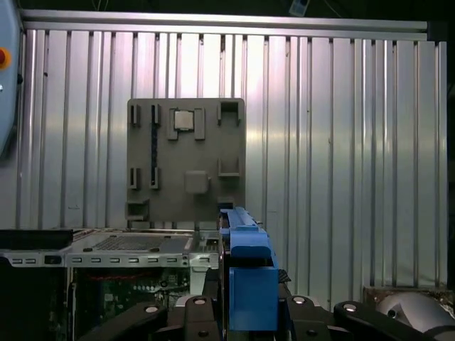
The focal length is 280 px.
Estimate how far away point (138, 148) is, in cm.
49.6
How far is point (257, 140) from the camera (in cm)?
51.1
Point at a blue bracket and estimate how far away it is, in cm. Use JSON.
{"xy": [253, 284], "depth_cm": 11.7}
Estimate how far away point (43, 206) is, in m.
0.499
